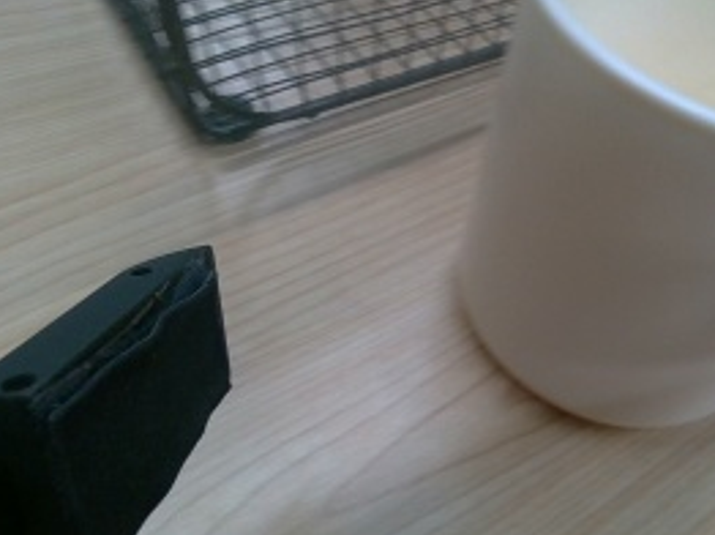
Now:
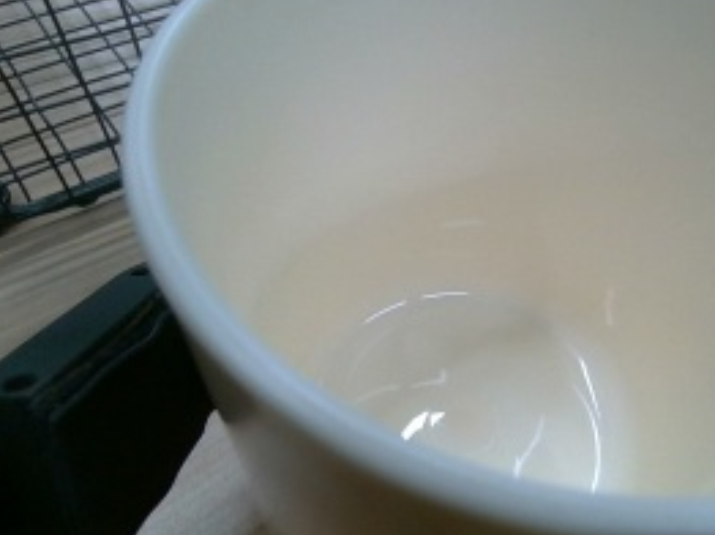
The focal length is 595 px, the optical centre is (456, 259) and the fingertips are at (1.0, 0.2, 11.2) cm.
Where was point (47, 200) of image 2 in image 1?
[288, 111]
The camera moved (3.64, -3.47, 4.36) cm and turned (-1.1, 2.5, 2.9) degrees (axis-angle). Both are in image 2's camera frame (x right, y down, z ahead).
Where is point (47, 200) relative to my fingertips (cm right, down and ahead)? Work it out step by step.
Match in image 1: (288, 111)
Lens distortion: small
With the camera's turn undone = (288, 111) rotated by (1.1, -2.5, -2.9) degrees = (251, 106)
Shift in x = 251 - 47 = 204 px
Pixels from centre = 251 - 456 = -205 px
Depth = (focal length * move right - pixels from centre * move ahead) / shift = (595 * 3.64 - (-205) * 4.36) / 204 = (2165.8 - (-893.8)) / 204 = 3059.6 / 204 = 15.0 cm
Right of the camera = (x - centre x) * depth / focal length = (47 - 456) * 15.0 / 595 = -10.3 cm
Down from the camera = (y - centre y) * depth / focal length = (200 - 259) * 15.0 / 595 = -1.5 cm
Offset = (right, down, depth) - fingertips = (-10.3, -1.5, 15.0) - (1.0, 0.2, 11.2) = (-11.3, -1.7, 3.8) cm
If I closed now, would that point be between the fingertips? no
